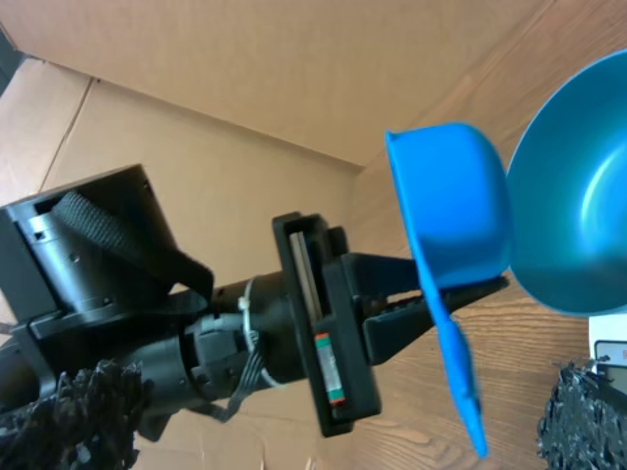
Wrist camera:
Estimate the real-world distance between pixel (589, 47) and pixel (233, 153).
A) 27.1 in B) 47.2 in
Answer: A
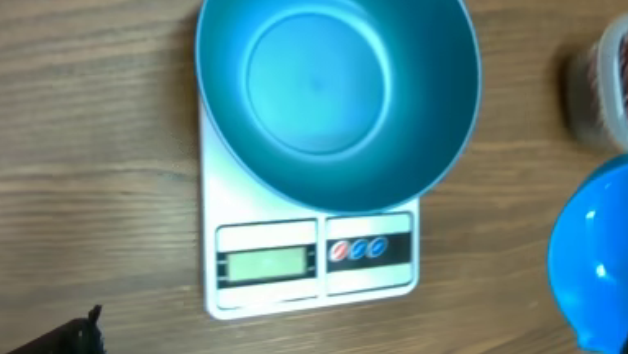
Estimate the real-world distance between pixel (607, 115) and pixel (305, 200).
A) 5.5 in B) 10.4 in
Answer: B
